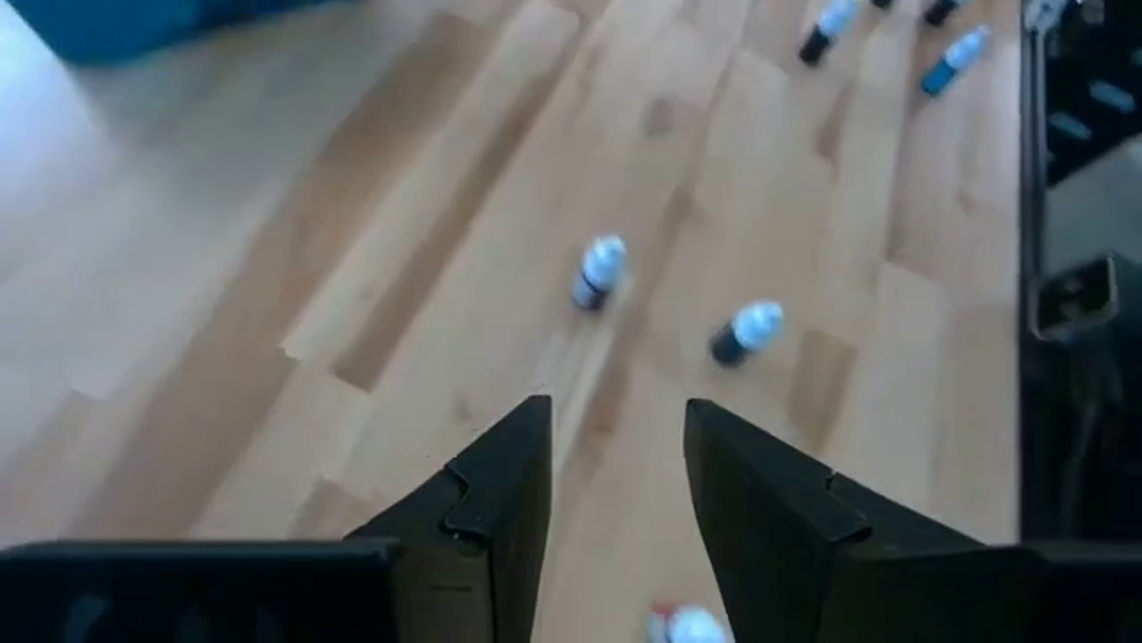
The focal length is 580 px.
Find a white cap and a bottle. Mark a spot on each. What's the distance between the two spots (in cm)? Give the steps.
White cap: pixel (759, 318), depth ≈ 26.7 cm
Bottle: pixel (604, 259), depth ≈ 26.2 cm
Difference across the image ≈ 7.7 cm
Depth difference = 26.7 − 26.2 = 0.5 cm
Total distance = √(difference across the image² + depth difference²) = √(7.7² + 0.5²) = 7.7 cm
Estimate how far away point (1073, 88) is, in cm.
65.4
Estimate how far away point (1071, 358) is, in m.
0.321
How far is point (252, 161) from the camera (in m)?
0.282
